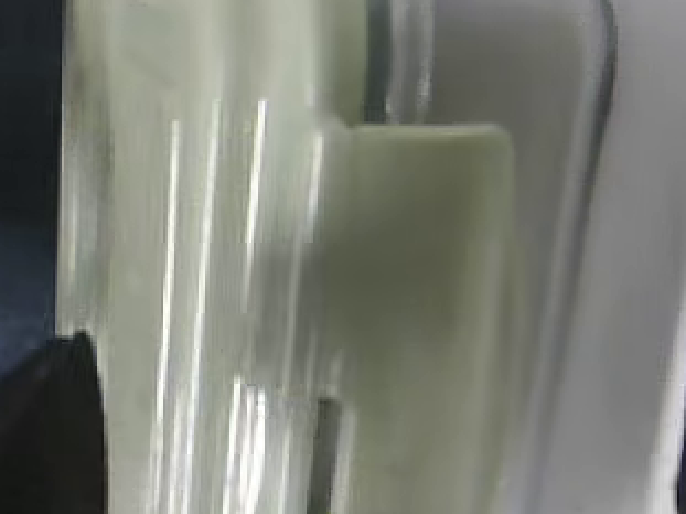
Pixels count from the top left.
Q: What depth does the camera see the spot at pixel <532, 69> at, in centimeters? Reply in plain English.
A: The spot at pixel <532, 69> lies at roughly 14.0 cm from the camera.
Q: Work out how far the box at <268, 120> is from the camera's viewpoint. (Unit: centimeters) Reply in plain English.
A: The range from the camera to the box at <268, 120> is 11.9 cm.
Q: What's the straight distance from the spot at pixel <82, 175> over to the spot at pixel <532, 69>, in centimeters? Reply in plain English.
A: A string stretched from the spot at pixel <82, 175> to the spot at pixel <532, 69> would measure 8.3 cm.
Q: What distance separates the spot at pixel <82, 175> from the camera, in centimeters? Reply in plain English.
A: The distance from the camera to the spot at pixel <82, 175> is 18.5 cm.
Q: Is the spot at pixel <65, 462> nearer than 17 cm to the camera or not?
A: yes
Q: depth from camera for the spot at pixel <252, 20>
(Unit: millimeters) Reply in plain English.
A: In this image, the depth of the spot at pixel <252, 20> is roughly 119 mm.
